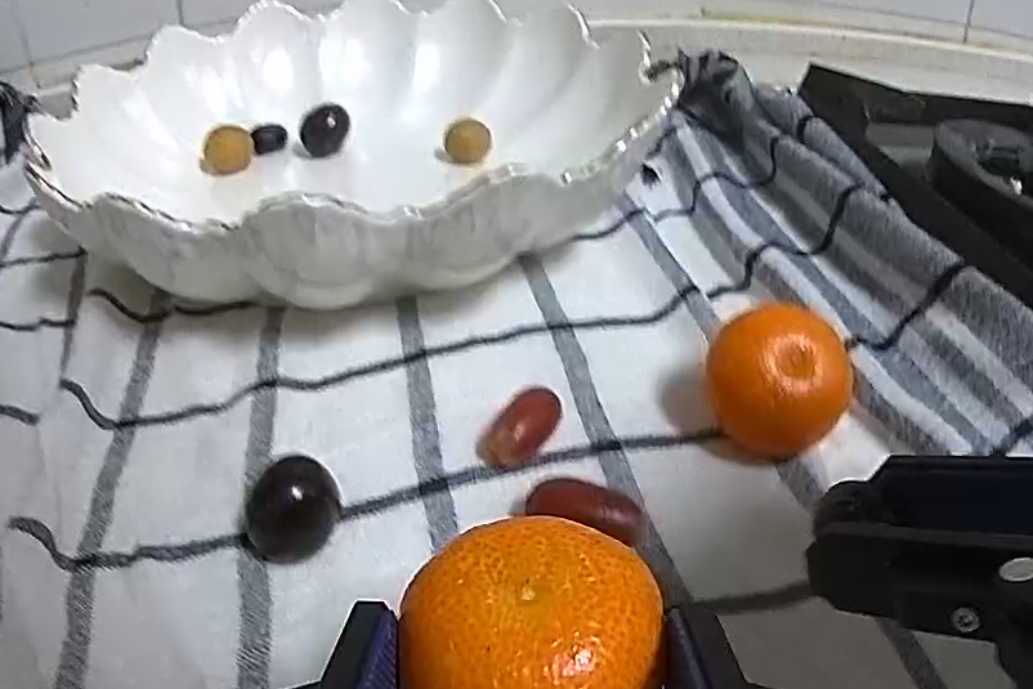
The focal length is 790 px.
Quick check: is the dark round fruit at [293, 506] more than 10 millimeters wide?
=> Yes.
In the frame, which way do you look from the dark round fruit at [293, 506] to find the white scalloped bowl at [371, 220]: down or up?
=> up
